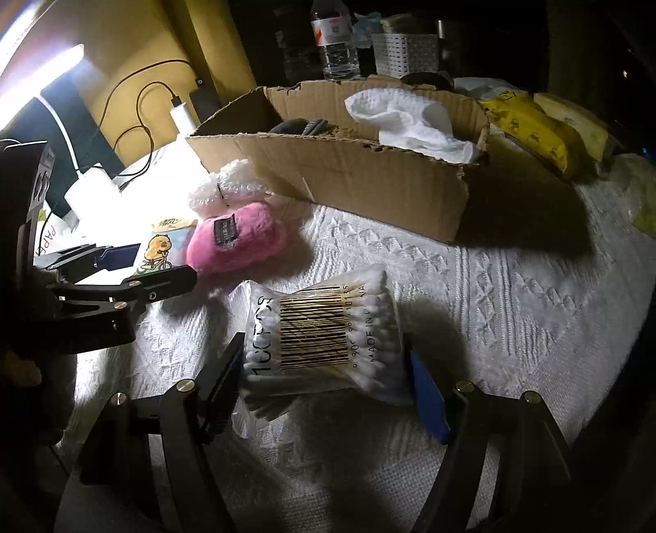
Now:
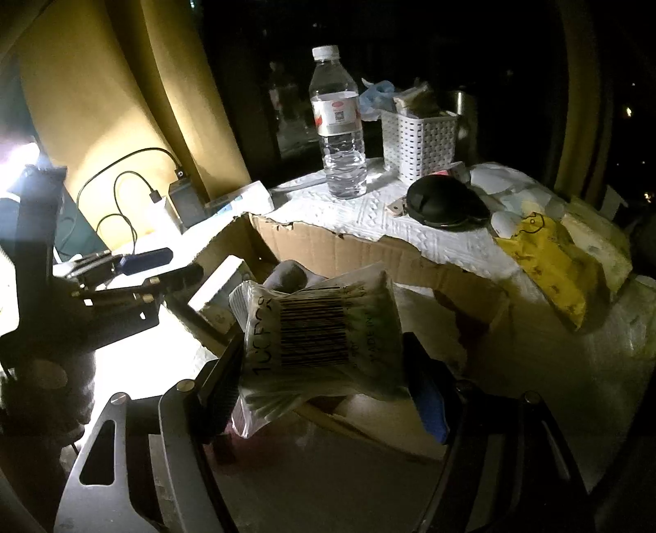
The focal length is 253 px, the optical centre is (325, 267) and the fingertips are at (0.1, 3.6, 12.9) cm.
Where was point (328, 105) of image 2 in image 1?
[325, 22]
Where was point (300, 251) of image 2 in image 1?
[306, 108]
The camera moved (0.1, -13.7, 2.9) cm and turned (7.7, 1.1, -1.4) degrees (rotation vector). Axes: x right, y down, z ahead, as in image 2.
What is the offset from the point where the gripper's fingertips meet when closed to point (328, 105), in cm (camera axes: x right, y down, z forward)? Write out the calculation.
In image 1: (325, 22)
Lens distortion: too large to triangulate
Depth by eye: about 26.3 cm
Right of the camera: about 0.3 cm
Down from the camera: about -19.8 cm
From the fingertips = (right, down, depth) - fingertips = (0.3, -19.8, 26.3) - (0.1, 3.6, 12.9) = (0.2, -23.4, 13.4) cm
Between the fingers? no
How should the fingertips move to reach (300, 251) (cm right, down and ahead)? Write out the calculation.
In image 1: (306, 108)
Lens distortion: too large to triangulate
Depth by eye: about 24.7 cm
Right of the camera = (x - centre x) * depth / focal length = (300 - 325) * 24.7 / 253 = -2.4 cm
Down from the camera = (y - centre y) * depth / focal length = (251 - 267) * 24.7 / 253 = -1.6 cm
From the fingertips = (right, down, depth) - fingertips = (-2.4, -1.6, 24.7) - (0.1, 3.6, 12.9) = (-2.5, -5.2, 11.8) cm
Between the fingers? no
